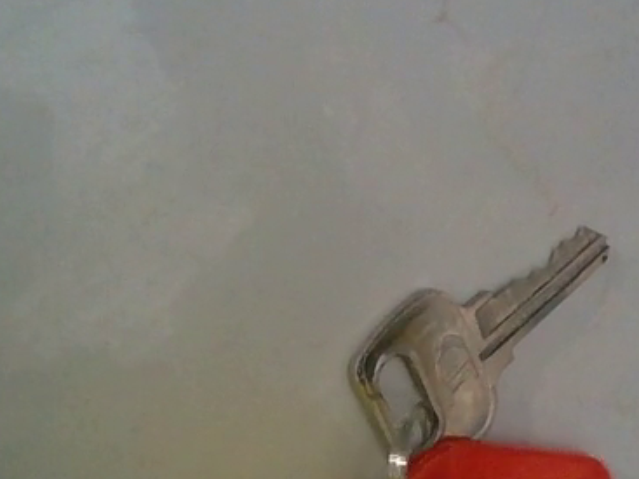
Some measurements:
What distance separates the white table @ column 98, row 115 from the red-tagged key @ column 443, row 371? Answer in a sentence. My estimate is 0.055 m.
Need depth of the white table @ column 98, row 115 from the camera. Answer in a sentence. It's roughly 0.072 m from the lens.
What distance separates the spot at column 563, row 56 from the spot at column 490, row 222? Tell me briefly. Roughly 0.029 m.
